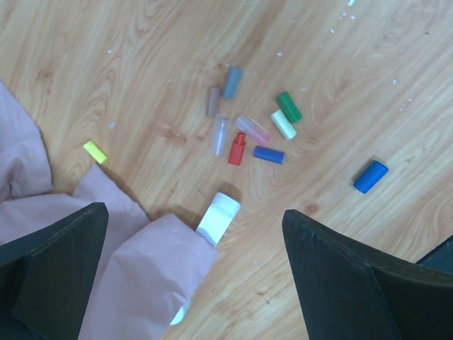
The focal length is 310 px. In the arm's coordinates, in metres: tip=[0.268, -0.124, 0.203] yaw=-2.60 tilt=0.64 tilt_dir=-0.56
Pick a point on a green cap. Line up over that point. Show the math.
Green cap: pixel (287, 106)
Spot straight below the gripper: (253, 140)
Error right in the picture ≈ 0.031 m
Error up in the picture ≈ 0.036 m
Picture right, in the arm's axes = (cos(yaw), sin(yaw)) = (cos(-2.60), sin(-2.60)) = (-0.857, -0.516)
Picture up, in the arm's axes = (-sin(yaw), cos(yaw)) = (0.516, -0.857)
Move = error right * picture right + error up * picture up = 0.031 * (-0.857, -0.516) + 0.036 * (0.516, -0.857) = (-0.008, -0.047) m
Target = tip + move = (0.268, -0.124) + (-0.008, -0.047) = (0.260, -0.171) m
Distance to move = sqrt((-0.008)^2 + (-0.047)^2) = 0.048 m
Lined up before moving (within 0.02 m)? 0.048 >= 0.02, so no
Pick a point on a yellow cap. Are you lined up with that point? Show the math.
Yellow cap: pixel (98, 155)
Spot straight below the gripper: (253, 140)
Error right in the picture ≈ -0.188 m
Error up in the picture ≈ -0.033 m
Picture right, in the arm's axes = (cos(yaw), sin(yaw)) = (cos(-2.60), sin(-2.60)) = (-0.857, -0.516)
Picture up, in the arm's axes = (-sin(yaw), cos(yaw)) = (0.516, -0.857)
Move = error right * picture right + error up * picture up = -0.188 * (-0.857, -0.516) + (-0.033) * (0.516, -0.857) = (0.144, 0.125) m
Target = tip + move = (0.268, -0.124) + (0.144, 0.125) = (0.412, 0.001) m
Distance to move = sqrt(0.144^2 + 0.125^2) = 0.191 m
Lined up (within 0.02 m)? 0.191 >= 0.02, so no
